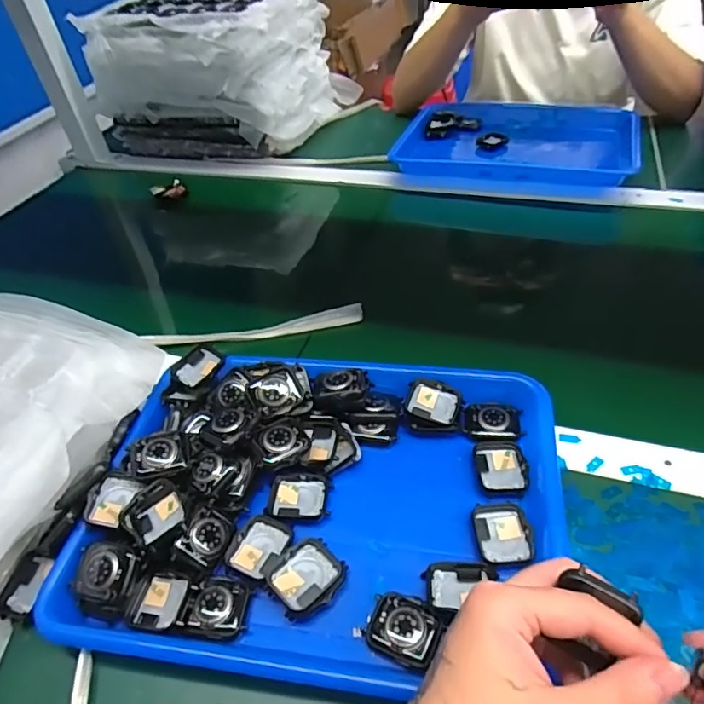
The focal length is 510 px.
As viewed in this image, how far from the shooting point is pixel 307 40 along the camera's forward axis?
865mm

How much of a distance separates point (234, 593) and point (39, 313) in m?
0.290

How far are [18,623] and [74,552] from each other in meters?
0.060

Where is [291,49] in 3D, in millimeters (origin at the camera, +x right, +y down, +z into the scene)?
(-93, -458, 816)

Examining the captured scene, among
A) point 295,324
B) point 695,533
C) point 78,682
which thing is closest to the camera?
point 78,682

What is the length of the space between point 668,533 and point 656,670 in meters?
0.173

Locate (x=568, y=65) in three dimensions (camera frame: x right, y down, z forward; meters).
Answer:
(0.372, -0.489, 0.911)

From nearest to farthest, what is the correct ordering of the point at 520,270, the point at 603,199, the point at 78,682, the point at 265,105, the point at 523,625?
1. the point at 523,625
2. the point at 78,682
3. the point at 603,199
4. the point at 265,105
5. the point at 520,270

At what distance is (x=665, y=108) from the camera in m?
0.792

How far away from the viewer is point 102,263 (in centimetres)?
94.9

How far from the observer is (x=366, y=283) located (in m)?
1.166

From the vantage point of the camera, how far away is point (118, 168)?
0.895 meters

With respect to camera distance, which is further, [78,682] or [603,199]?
[603,199]

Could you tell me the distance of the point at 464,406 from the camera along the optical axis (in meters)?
0.423

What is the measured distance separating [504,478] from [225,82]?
2.181 feet

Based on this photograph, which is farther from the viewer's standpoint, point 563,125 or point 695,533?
point 563,125

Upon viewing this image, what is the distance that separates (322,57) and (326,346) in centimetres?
52.4

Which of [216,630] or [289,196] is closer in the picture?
[216,630]

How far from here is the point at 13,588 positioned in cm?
35.0

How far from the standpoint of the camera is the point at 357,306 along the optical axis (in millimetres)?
539

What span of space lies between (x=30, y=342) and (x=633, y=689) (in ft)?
1.516

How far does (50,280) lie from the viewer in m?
0.894

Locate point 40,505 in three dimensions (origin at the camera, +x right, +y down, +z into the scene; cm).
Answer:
(-20.6, 10.2, 33.5)
